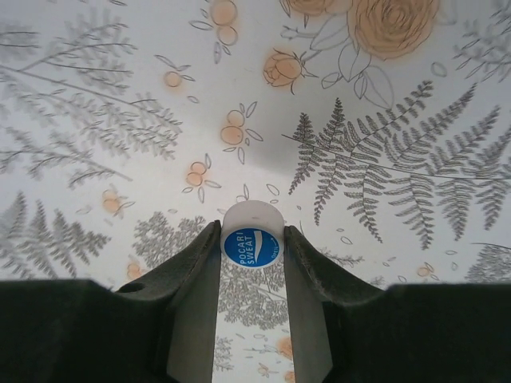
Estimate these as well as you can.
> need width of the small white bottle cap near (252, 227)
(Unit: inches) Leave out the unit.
1.0
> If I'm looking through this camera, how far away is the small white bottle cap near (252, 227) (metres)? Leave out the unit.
0.130
